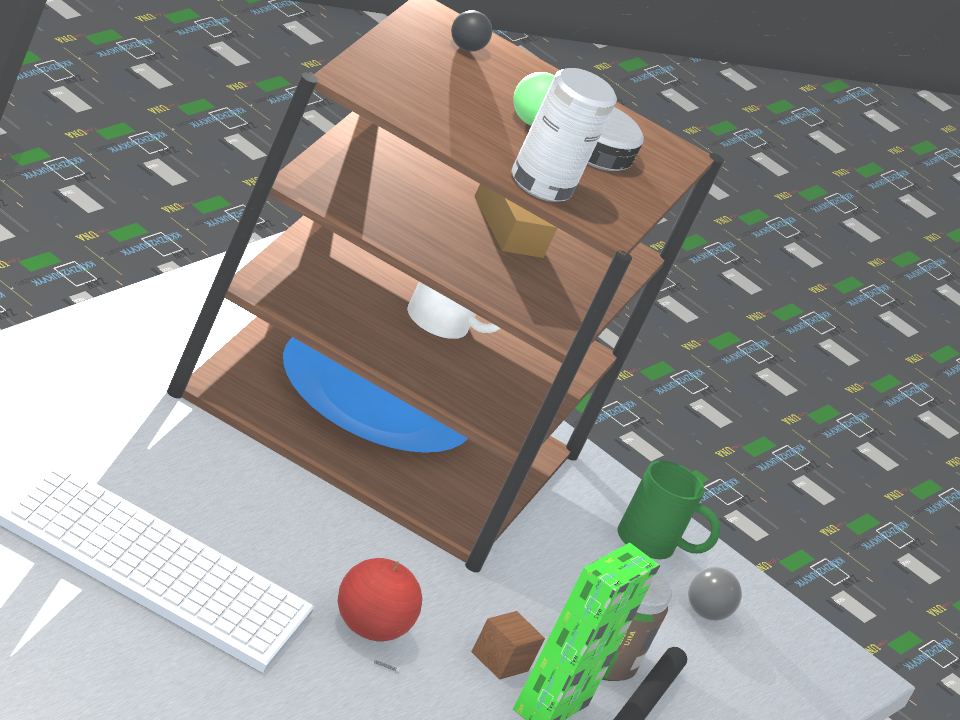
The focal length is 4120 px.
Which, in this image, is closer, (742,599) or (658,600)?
(658,600)

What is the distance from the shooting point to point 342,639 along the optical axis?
159.99 inches

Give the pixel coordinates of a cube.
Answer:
(508,645)

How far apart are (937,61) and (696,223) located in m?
0.989

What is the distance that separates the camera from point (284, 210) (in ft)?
21.309

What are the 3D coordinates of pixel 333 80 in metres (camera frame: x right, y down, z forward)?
(-0.147, -0.280, 4.134)

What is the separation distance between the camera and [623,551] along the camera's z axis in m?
4.039

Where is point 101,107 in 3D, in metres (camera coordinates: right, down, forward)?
(-0.600, -0.400, 6.539)

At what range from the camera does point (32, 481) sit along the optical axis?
405.5 cm

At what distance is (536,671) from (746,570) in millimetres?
484

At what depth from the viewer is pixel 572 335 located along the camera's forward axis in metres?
4.172

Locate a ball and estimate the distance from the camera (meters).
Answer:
(471, 31), 4.277 meters

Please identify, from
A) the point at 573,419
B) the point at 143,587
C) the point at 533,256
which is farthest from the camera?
the point at 573,419

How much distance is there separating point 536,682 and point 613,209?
483 millimetres

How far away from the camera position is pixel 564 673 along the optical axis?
4.032m

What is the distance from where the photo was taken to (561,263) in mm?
4288

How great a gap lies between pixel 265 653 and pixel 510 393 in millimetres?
474

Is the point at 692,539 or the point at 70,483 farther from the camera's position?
the point at 692,539

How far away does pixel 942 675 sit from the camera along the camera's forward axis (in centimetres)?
611.2
